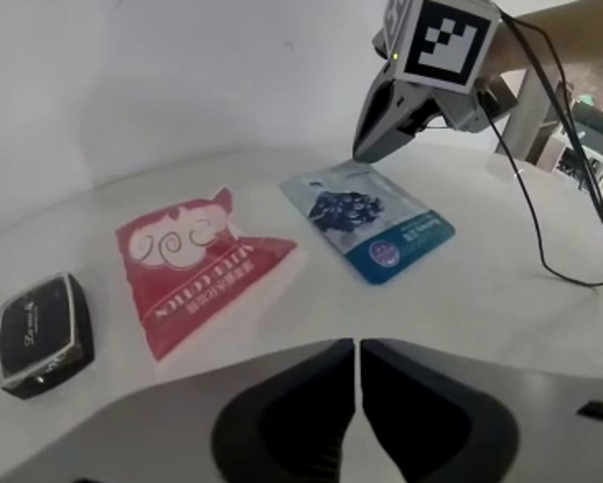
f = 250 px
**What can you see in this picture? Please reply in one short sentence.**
There is a red packet, a blue packet with dark berries pictured on it, a small black box, and grippers over a white surface.

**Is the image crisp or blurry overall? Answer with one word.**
Blurry

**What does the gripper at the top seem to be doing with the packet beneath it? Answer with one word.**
Grasping

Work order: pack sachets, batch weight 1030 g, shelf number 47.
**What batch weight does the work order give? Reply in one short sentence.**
The batch weight is 1030 g.

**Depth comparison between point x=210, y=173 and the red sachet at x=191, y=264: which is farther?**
Point x=210, y=173

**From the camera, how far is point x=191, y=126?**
25.7 cm

